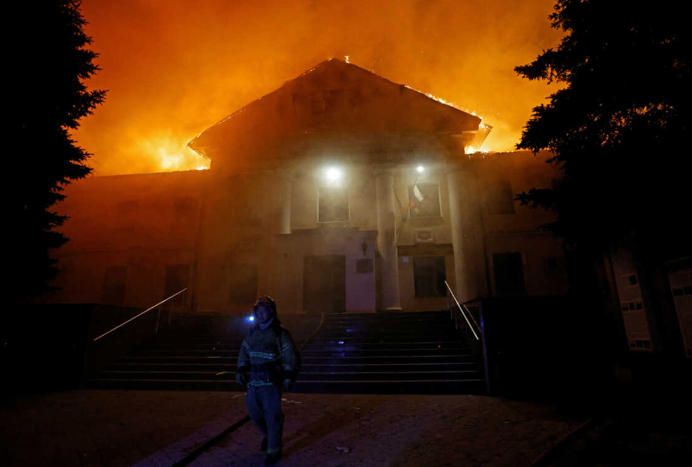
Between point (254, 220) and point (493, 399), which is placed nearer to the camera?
point (493, 399)

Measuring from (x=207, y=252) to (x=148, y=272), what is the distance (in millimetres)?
3065

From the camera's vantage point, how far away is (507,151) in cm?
1635

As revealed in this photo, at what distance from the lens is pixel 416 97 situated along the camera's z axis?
16.5m

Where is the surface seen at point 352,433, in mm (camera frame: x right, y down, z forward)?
(91, 2812, 5078)

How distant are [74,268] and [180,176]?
22.2ft

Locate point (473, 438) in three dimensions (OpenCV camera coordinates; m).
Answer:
(1.71, 2.74, 4.81)

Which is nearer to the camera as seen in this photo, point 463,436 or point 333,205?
point 463,436

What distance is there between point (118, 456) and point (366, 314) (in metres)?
8.68

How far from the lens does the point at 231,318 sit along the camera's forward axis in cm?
1196

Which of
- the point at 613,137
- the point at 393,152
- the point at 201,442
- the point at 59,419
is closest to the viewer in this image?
the point at 201,442

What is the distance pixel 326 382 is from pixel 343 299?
7.73 metres

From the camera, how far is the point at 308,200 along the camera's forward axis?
57.4ft

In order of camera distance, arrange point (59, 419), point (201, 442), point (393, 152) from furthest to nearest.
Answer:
point (393, 152) → point (59, 419) → point (201, 442)

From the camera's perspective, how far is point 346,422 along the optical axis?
5.58 m

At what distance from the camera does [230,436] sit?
16.7 ft

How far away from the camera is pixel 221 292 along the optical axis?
16382 mm

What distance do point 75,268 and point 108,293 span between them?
87.8 inches

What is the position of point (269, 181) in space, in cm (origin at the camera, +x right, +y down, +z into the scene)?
(-350, -237, 1653)

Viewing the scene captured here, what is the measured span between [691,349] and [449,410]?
14.1 feet

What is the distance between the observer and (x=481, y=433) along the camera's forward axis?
197 inches

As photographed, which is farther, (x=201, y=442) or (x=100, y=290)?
(x=100, y=290)

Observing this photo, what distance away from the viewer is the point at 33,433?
542 centimetres
